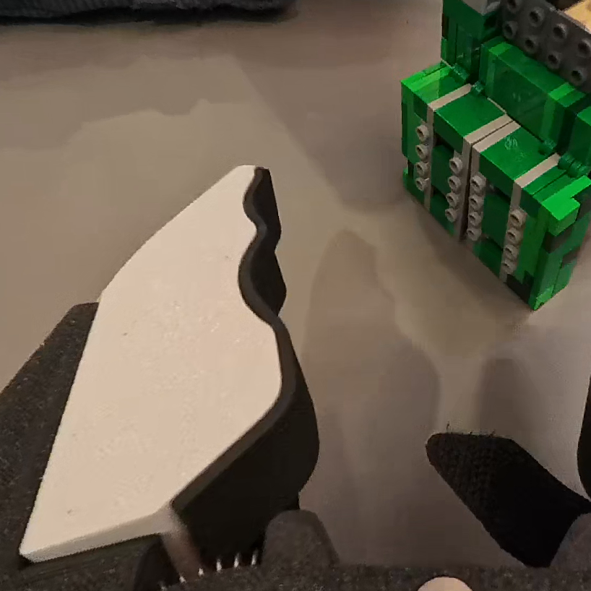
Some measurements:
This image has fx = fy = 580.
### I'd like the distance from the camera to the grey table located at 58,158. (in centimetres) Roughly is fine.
24 centimetres.

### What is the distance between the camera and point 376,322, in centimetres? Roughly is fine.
18 centimetres.

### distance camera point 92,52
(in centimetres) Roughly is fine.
27 centimetres.

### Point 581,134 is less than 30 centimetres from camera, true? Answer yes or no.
Yes.

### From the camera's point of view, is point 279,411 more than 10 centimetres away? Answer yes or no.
No.

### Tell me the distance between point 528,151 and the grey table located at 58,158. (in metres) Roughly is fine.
0.18 metres.

